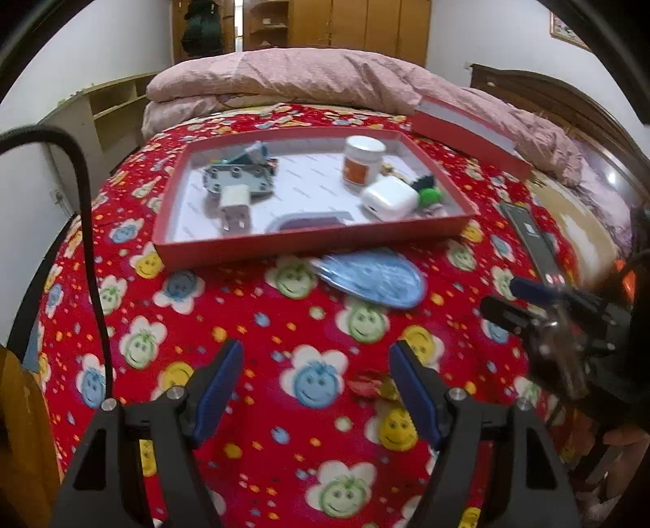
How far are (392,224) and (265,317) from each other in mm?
114

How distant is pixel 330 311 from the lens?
0.167 m

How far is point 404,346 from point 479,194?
0.291 metres

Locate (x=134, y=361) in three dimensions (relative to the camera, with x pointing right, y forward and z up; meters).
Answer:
(-0.124, 0.132, -0.058)

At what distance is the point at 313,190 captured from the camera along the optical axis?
23.7 cm

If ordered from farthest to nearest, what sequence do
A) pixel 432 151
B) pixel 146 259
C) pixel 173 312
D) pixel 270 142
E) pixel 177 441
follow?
pixel 432 151, pixel 270 142, pixel 146 259, pixel 173 312, pixel 177 441

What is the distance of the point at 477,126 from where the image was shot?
42.8 centimetres

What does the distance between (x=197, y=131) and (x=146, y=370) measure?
46.7cm

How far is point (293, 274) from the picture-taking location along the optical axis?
18.0 cm

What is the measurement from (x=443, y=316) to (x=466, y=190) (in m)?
0.214

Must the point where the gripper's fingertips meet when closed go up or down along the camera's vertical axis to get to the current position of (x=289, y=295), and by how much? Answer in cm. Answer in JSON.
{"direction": "up", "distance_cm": 2.2}

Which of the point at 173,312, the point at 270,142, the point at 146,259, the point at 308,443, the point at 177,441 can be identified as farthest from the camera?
the point at 270,142

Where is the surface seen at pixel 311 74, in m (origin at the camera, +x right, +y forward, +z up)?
(-0.008, 0.574, 0.618)

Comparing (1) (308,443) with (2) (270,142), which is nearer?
(1) (308,443)

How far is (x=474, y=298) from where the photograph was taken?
0.595 feet

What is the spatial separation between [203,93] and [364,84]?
0.499 m

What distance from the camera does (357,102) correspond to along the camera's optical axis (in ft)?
2.056

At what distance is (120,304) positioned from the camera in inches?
6.02

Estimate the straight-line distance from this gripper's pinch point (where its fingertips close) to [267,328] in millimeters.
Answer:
40

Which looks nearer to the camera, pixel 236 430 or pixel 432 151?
pixel 236 430

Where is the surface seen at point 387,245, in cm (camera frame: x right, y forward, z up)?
(6.2, 20.3, 2.7)

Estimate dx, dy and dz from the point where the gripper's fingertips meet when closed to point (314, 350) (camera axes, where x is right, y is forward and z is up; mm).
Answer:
(0, 21, -11)

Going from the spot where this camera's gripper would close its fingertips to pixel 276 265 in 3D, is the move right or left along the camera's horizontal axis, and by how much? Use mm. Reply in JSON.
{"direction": "left", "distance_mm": 28}

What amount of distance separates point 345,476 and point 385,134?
1.193 feet

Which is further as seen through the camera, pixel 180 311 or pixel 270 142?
pixel 270 142

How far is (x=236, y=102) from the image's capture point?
58.5 cm

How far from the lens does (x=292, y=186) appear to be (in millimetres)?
239
